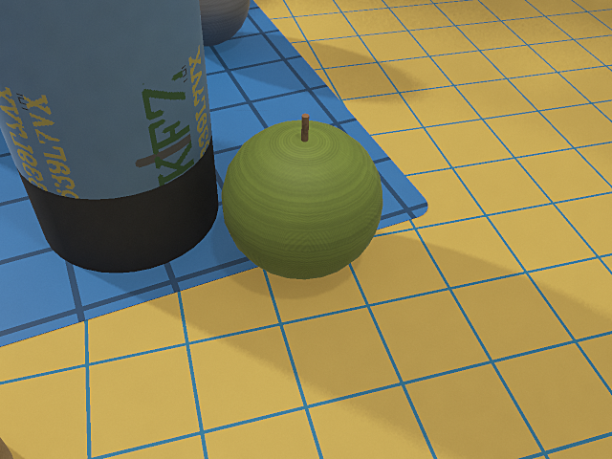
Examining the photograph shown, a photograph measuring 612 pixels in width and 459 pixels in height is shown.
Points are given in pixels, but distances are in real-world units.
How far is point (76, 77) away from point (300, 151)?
7.4 cm

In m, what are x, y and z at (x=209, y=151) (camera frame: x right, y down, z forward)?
(-0.038, -0.031, 0.234)

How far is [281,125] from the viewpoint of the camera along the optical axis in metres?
0.216

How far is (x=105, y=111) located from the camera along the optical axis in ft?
0.598

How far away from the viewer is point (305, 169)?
0.650 ft

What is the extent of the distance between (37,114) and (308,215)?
0.091 meters

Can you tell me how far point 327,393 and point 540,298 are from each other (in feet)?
0.316

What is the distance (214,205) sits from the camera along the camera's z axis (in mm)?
252

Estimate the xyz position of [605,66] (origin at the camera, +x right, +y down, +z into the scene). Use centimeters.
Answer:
(18.7, -10.2, 36.6)

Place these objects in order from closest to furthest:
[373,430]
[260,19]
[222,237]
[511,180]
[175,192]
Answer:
1. [373,430]
2. [175,192]
3. [222,237]
4. [511,180]
5. [260,19]

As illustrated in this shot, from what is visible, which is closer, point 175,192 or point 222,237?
point 175,192

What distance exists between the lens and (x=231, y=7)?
1.097 ft

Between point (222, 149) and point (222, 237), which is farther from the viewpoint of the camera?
point (222, 149)

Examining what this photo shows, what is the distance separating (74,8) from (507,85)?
10.32 inches

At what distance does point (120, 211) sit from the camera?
0.695 feet

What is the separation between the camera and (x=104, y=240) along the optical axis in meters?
0.221

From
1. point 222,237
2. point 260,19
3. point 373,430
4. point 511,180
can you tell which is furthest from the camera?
point 260,19

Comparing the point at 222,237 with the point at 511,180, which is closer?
the point at 222,237

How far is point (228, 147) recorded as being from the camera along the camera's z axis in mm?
294

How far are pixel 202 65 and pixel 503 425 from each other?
161 millimetres

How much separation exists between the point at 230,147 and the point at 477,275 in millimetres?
135

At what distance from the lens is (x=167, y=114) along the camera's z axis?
7.72 inches

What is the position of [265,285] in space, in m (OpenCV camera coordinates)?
(-0.016, 0.022, 0.233)
